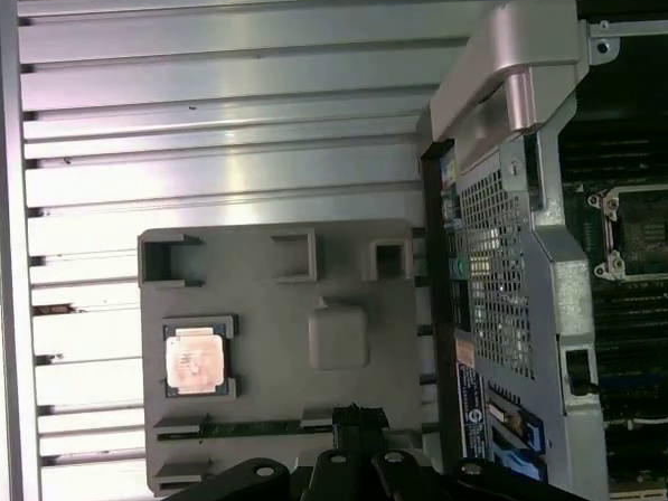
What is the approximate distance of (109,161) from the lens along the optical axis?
0.359m

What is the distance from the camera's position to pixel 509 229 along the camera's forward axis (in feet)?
0.767

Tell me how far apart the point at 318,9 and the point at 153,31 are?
0.137m

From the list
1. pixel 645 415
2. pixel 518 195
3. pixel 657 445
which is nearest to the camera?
pixel 518 195

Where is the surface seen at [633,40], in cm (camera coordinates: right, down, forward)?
(14.0, -9.8, 20.7)

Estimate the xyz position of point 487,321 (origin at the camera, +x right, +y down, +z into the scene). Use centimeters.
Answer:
(9.5, 4.4, 27.4)

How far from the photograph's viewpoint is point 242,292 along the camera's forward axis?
0.349 meters

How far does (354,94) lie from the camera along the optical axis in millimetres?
366

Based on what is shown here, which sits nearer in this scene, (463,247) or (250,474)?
(250,474)

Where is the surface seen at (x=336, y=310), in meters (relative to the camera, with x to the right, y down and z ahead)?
(0.001, 0.029, 0.216)

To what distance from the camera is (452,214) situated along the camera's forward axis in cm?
32.5

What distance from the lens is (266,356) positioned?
348mm

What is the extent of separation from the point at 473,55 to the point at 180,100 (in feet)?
0.788

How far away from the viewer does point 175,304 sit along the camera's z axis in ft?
1.140

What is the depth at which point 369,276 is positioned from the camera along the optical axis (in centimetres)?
32.8

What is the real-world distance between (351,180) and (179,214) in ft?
0.467

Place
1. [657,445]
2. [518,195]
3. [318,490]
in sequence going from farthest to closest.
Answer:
1. [657,445]
2. [518,195]
3. [318,490]

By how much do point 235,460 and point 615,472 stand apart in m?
0.295

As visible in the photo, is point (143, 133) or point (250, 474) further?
point (143, 133)

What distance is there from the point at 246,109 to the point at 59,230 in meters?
0.181

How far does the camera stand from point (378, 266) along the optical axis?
345mm

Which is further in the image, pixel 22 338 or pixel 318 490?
pixel 22 338

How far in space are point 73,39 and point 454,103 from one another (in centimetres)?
31.5
